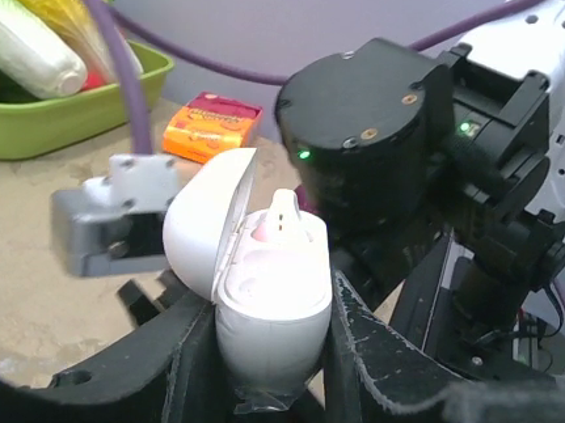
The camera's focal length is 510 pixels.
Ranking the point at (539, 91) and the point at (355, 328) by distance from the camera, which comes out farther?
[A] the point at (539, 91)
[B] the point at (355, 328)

A

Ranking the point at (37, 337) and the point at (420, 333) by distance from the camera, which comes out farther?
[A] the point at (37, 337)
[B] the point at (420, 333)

B

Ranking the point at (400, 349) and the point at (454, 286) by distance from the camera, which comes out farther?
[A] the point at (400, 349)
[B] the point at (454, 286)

B

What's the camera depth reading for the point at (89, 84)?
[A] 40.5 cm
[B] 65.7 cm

B

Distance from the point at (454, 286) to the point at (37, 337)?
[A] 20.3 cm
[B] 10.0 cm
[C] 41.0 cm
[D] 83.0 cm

C

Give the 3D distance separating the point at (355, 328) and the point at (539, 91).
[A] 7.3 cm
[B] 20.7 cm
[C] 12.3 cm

B

